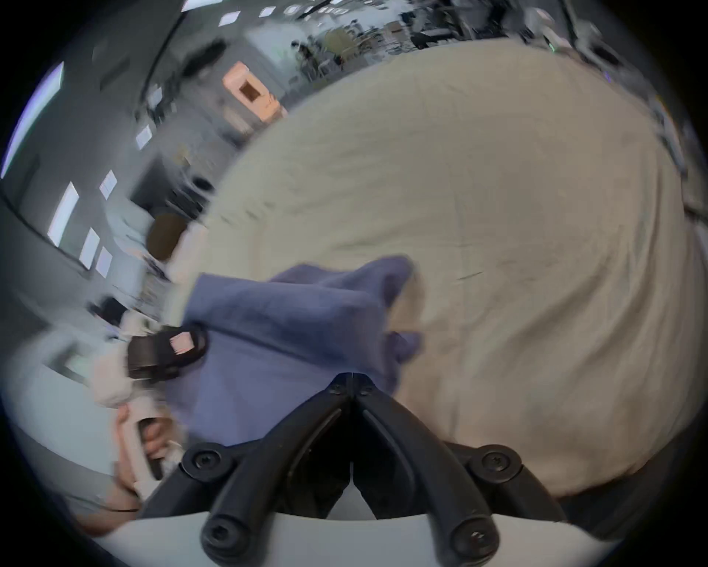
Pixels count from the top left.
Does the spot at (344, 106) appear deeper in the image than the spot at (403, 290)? yes
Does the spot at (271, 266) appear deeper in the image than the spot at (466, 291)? yes
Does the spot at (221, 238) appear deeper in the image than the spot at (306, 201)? yes
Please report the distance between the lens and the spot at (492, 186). 139 mm
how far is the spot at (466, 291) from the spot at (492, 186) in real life 96 mm
